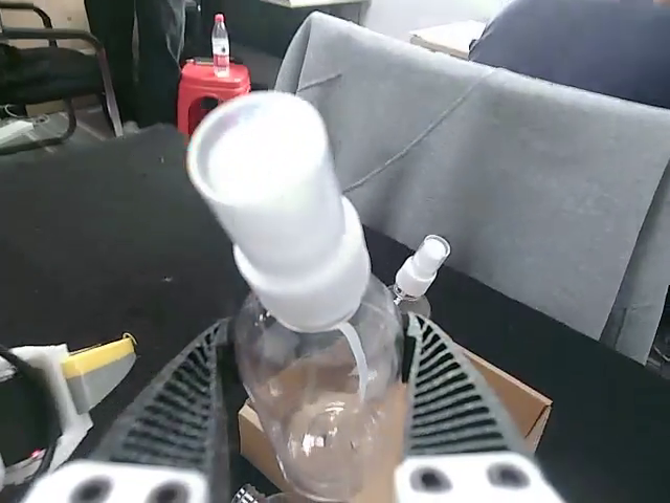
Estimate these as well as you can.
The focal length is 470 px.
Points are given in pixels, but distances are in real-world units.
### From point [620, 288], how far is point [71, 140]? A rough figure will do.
70 inches

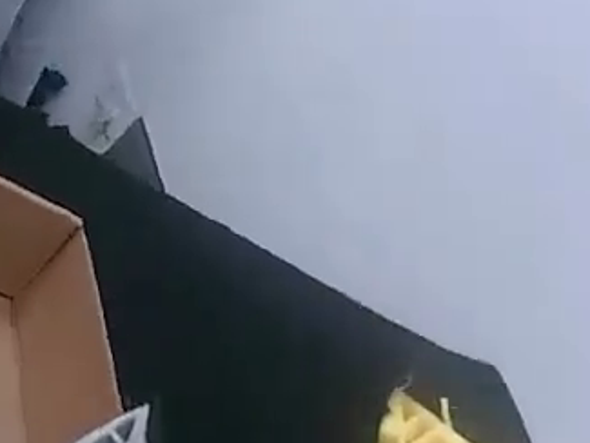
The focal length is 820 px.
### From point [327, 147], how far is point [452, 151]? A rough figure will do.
7 inches

